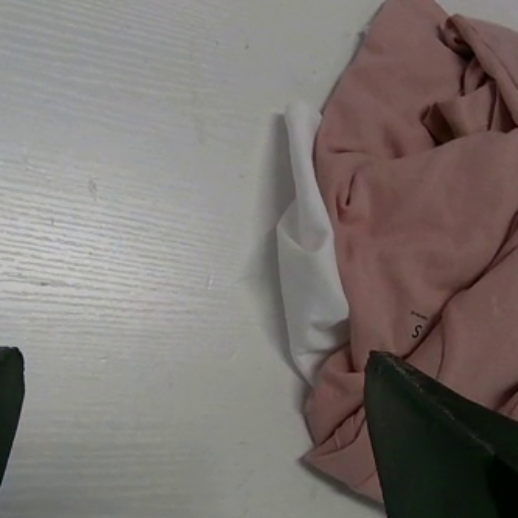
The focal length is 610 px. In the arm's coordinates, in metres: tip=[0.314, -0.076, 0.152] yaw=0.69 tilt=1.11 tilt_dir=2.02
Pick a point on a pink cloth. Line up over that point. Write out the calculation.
Pink cloth: pixel (473, 243)
Where the gripper would land: (69, 380)
Error right in the image ≈ 0.182 m
Error up in the image ≈ 0.068 m
Image right, in the arm's axes = (cos(yaw), sin(yaw)) = (cos(0.69), sin(0.69)) = (0.771, 0.637)
Image up, in the arm's axes = (-sin(yaw), cos(yaw)) = (-0.637, 0.771)
Move = error right * image right + error up * image up = 0.182 * (0.771, 0.637) + 0.068 * (-0.637, 0.771) = (0.097, 0.168) m
Goal = tip + move = (0.314, -0.076) + (0.097, 0.168) = (0.411, 0.092) m
Length of the move = sqrt(0.097^2 + 0.168^2) = 0.194 m
Already lined up (within 0.02 m)? 0.194 >= 0.02, so no
